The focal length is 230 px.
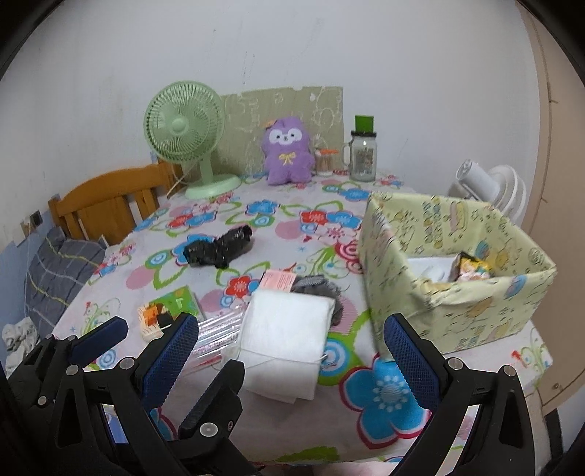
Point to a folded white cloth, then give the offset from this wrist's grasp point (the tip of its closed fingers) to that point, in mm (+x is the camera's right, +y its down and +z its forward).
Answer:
(285, 341), offset (-5, 32, 33)

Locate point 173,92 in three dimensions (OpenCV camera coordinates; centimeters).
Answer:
(-27.2, -36.9, 37.5)

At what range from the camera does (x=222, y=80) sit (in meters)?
0.534

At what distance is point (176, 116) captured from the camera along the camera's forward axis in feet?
1.320

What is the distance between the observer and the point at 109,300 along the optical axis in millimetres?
257

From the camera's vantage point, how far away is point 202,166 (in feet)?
1.892

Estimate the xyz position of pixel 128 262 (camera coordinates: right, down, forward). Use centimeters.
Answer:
(-29.8, 2.1, 33.7)

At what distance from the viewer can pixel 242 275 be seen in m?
0.293

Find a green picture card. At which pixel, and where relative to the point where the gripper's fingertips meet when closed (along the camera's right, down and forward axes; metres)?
[171,308], offset (-0.130, 0.025, 0.086)

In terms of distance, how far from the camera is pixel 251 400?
15.5cm

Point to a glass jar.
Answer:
[363,154]

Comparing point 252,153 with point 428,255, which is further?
point 252,153

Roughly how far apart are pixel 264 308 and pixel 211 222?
31.2 cm

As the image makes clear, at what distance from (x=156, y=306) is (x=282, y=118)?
61.3 centimetres

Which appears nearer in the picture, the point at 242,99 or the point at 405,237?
the point at 405,237

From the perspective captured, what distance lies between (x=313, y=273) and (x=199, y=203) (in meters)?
0.396

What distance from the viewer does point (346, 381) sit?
16.4cm

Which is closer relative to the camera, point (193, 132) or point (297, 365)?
point (297, 365)

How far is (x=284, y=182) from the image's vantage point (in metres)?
0.591

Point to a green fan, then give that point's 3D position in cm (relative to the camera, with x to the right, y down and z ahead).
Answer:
[186, 136], at (-24.3, -26.8, 43.6)

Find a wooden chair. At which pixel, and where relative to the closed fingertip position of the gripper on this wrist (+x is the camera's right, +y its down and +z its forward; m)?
(105, 205), offset (-0.802, -0.233, 0.590)

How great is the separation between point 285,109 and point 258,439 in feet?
2.446

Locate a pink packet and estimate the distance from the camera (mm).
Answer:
(277,280), 268 mm
